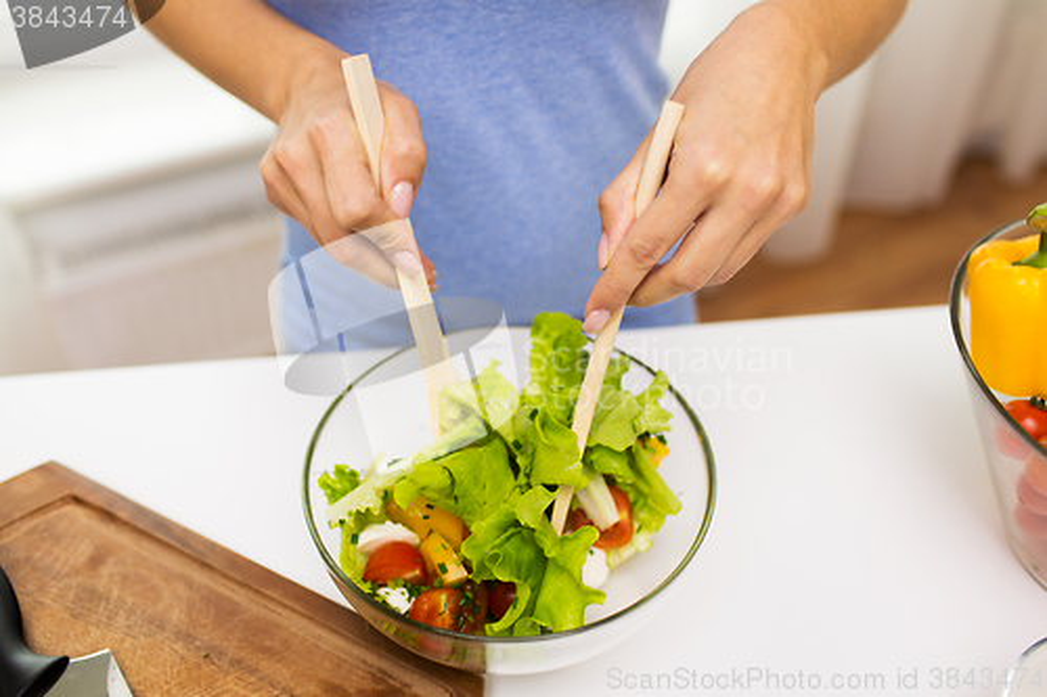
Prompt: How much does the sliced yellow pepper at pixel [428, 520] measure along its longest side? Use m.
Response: 0.048

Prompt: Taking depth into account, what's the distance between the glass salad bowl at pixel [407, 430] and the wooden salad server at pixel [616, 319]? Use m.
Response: 0.160

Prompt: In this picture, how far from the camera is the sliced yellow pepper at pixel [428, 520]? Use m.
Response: 0.617

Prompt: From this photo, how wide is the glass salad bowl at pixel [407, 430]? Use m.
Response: 0.230

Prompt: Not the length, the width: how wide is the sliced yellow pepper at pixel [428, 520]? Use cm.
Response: 2.0

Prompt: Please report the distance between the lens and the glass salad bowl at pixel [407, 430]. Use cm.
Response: 66.2

